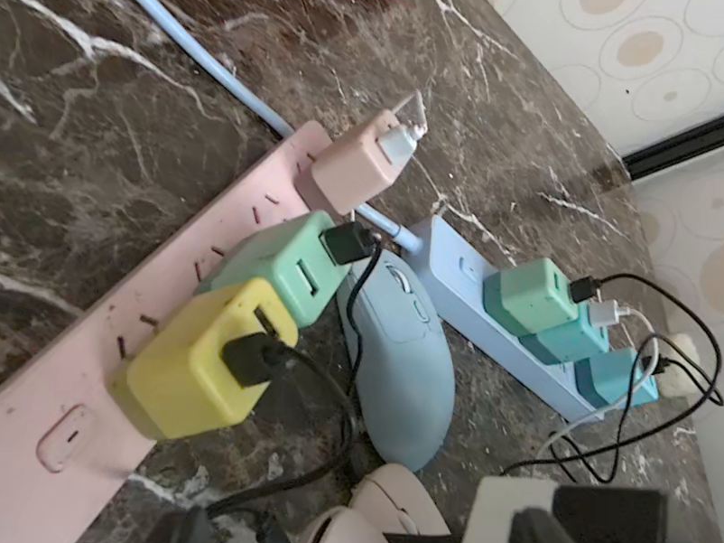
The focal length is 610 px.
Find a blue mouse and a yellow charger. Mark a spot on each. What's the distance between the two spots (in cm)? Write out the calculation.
Blue mouse: pixel (403, 383), depth ≈ 30.3 cm
Yellow charger: pixel (181, 394), depth ≈ 17.2 cm
Offset in the image plane ≈ 8.2 cm
Depth offset = 30.3 - 17.2 = 13.1 cm
Total distance = √(offset in the image plane² + depth offset²) = √(8.2² + 13.1²) = 15.5 cm
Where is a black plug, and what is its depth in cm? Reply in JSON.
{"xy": [350, 239], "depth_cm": 21.3}
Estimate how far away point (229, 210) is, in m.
0.255
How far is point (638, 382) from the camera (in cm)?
43.0
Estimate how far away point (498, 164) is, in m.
0.565
